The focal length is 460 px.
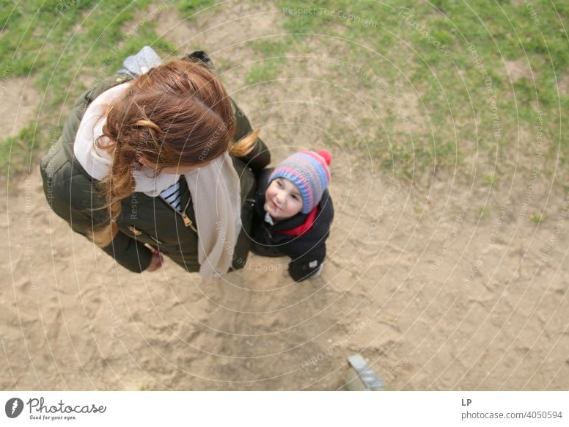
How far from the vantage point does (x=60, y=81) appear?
10.1 ft

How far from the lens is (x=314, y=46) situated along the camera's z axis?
3.16 meters

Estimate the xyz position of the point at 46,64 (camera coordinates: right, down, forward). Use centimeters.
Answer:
(-159, -100, 309)

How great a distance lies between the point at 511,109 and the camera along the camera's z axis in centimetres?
309

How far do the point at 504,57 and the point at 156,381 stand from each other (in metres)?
3.09

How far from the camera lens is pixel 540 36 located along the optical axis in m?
3.18

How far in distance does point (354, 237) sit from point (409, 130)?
0.80 metres

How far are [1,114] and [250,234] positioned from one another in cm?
197

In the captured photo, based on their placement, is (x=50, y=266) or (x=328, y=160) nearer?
(x=328, y=160)

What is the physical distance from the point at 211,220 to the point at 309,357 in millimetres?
1339

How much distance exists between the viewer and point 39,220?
291 cm

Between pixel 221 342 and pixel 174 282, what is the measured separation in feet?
1.55

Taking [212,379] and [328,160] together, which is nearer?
[328,160]

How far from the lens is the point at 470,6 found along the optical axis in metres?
3.18

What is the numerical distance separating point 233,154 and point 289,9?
1603mm

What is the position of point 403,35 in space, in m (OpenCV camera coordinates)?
(0.81, -1.21, 3.15)

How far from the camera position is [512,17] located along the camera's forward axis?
3.19 m

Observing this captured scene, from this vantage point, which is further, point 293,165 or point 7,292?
point 7,292

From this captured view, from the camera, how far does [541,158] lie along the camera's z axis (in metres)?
3.04

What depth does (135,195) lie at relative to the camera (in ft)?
5.51

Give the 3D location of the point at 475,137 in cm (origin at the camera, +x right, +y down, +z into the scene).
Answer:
(126, -50, 305)
